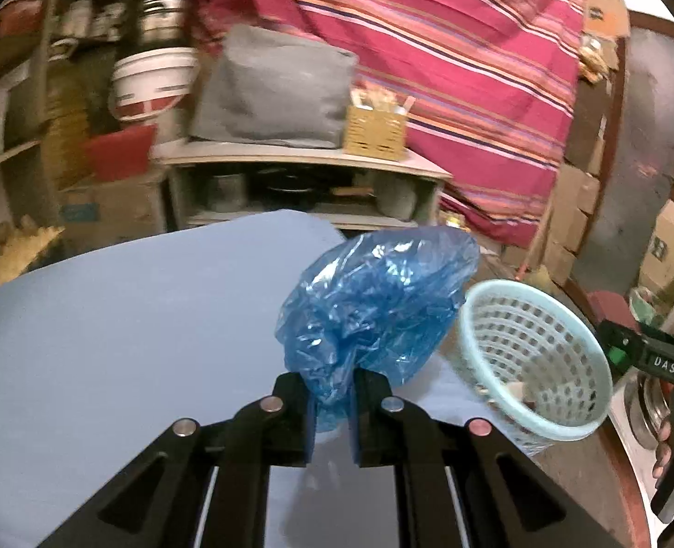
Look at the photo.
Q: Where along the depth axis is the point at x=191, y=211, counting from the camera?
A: Roughly 75.3 centimeters.
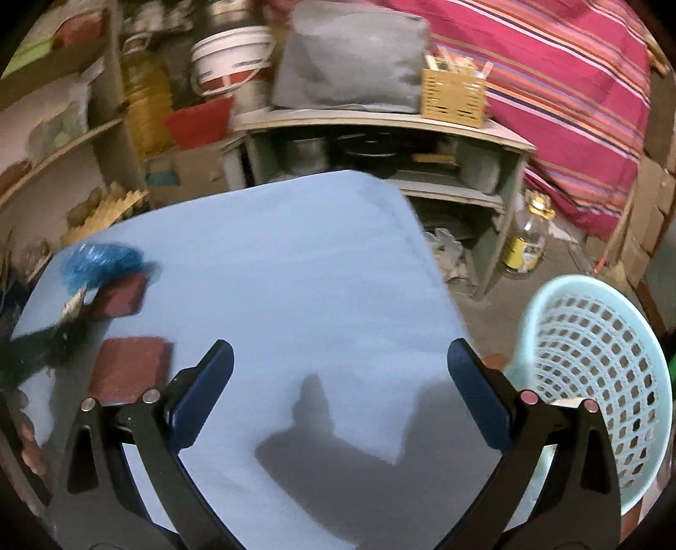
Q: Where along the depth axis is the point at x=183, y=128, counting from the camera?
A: Roughly 56.4 centimeters.
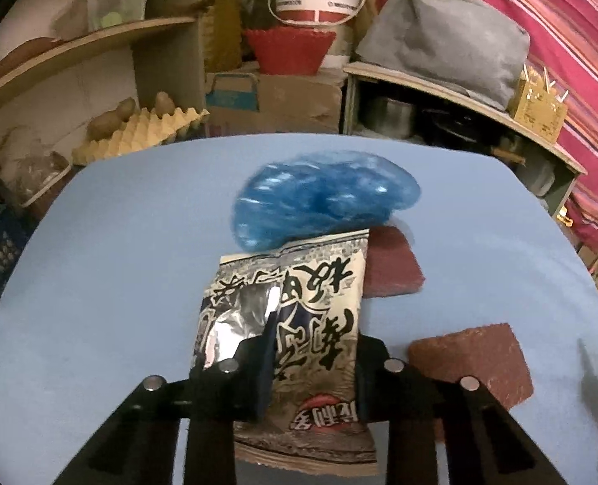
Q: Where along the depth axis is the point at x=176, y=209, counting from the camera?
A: Roughly 21.2 centimeters.
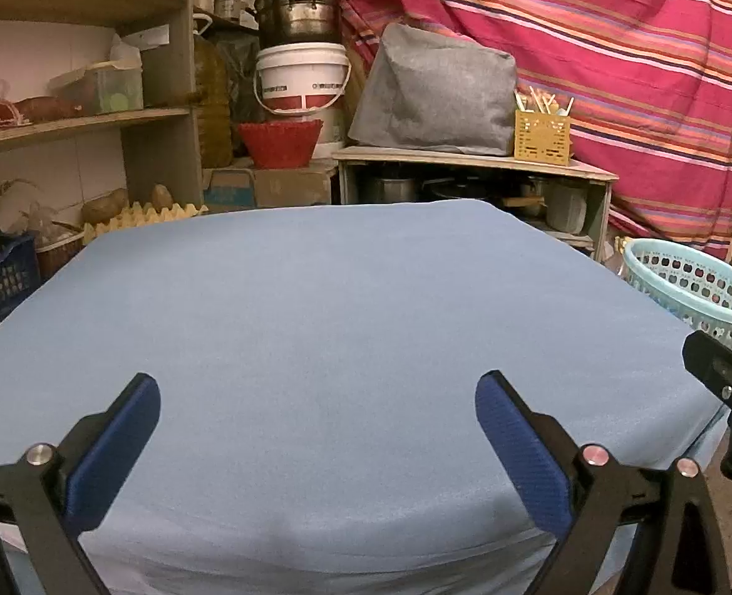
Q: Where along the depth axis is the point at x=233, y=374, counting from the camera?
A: Roughly 25.9 centimeters.
